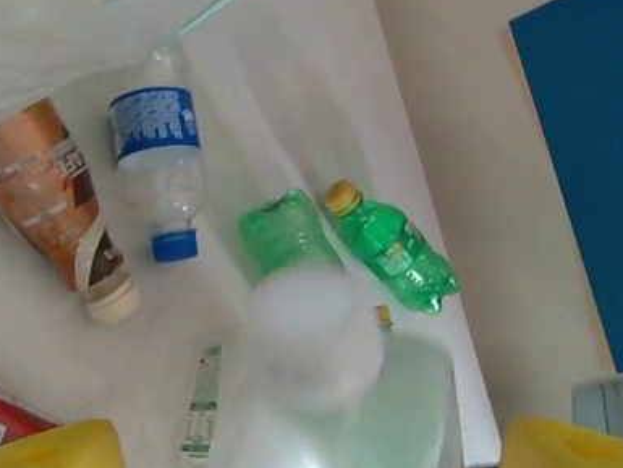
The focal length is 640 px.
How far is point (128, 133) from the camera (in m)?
0.416
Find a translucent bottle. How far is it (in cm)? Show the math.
Location: (154, 117)
Edges: (116, 159), (199, 146)
Span in the image = √((199 − 116)² + (159 − 146)²) = 84 px
Physical span ≈ 5.5 cm
Depth = focal length × physical span ÷ span in the image = 640 × 5.5 ÷ 84 = 41.9 cm
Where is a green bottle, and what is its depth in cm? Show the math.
Location: (376, 230)
Edges: (366, 267), (410, 224)
Span in the image = √((410 − 366)² + (267 − 224)²) = 62 px
Physical span ≈ 5.7 cm
Depth = focal length × physical span ÷ span in the image = 640 × 5.7 ÷ 62 = 58.8 cm
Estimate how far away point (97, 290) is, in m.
0.381
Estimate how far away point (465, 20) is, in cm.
77.3
